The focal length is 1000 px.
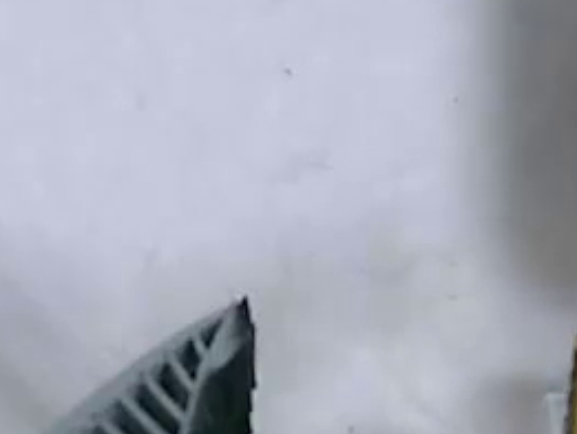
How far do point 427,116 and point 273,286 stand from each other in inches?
2.07

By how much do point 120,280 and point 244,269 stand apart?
0.087ft

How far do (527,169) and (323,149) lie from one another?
46 mm

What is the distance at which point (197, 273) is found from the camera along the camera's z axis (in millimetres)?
215

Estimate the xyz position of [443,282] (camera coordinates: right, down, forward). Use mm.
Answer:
(33, 14, 214)

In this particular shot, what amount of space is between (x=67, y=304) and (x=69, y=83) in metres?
0.05

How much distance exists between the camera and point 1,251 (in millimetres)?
219

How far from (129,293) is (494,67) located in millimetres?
97

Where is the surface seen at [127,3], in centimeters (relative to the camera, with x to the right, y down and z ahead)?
(-3.8, -5.1, 23.8)

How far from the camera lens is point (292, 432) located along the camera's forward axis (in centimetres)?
20.4

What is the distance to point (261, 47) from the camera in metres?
0.23

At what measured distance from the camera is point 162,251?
0.22 m

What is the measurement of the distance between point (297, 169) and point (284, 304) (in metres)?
0.03

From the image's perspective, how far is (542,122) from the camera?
22.3 centimetres

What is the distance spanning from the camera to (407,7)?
0.763 feet

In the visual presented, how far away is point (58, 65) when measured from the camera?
0.23 metres

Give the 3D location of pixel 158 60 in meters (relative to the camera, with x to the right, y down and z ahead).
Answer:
(-0.030, -0.036, 0.232)

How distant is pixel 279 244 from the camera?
0.709 ft
